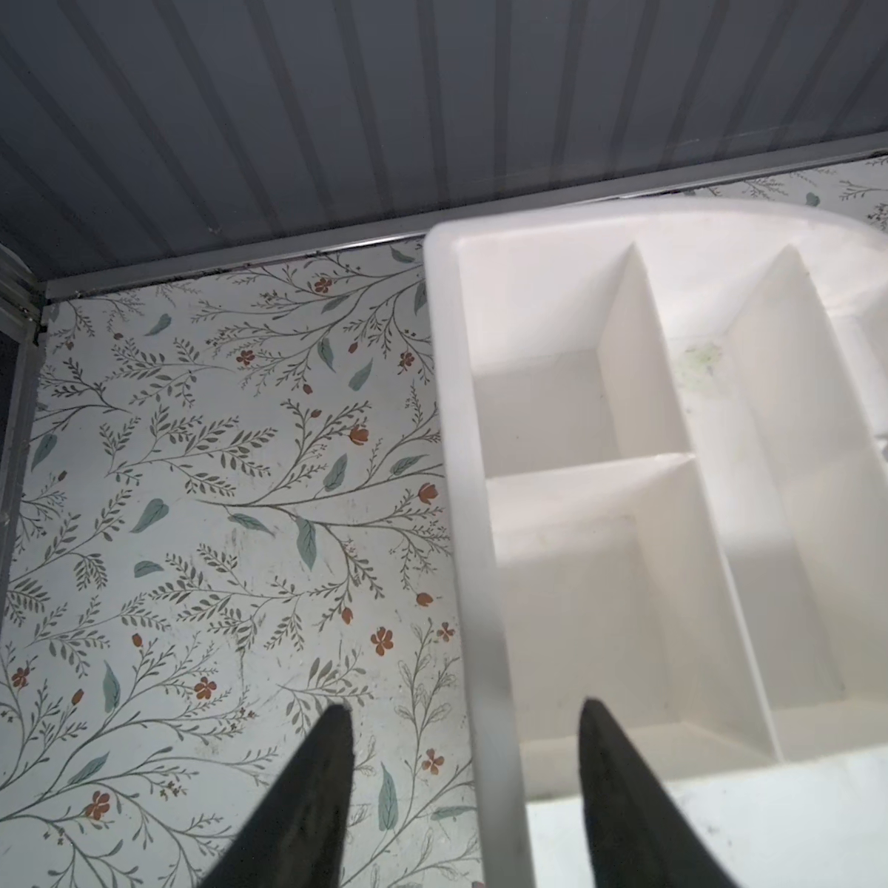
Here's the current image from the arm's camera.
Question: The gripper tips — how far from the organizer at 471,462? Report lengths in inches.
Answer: About 2.1 in

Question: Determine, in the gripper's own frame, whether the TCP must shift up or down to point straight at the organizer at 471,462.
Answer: Up

